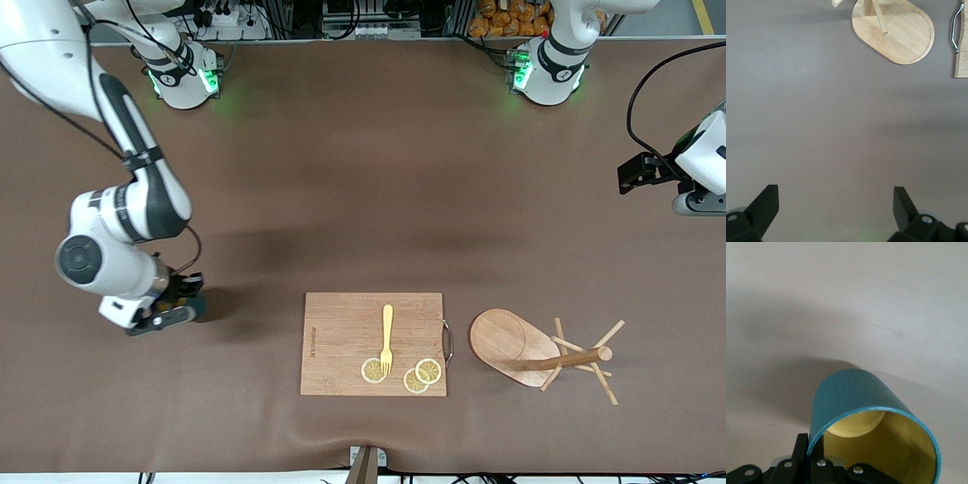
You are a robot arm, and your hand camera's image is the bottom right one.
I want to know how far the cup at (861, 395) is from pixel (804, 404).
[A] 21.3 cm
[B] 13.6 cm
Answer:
[B] 13.6 cm
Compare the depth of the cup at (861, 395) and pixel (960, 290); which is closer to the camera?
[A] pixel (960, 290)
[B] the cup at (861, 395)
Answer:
[B] the cup at (861, 395)
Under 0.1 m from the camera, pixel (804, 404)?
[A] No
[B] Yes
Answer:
[A] No
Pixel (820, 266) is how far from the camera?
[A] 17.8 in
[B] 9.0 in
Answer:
[B] 9.0 in
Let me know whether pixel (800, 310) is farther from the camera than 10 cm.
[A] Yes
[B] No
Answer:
[A] Yes
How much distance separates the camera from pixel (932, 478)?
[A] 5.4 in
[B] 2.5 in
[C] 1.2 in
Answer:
[A] 5.4 in
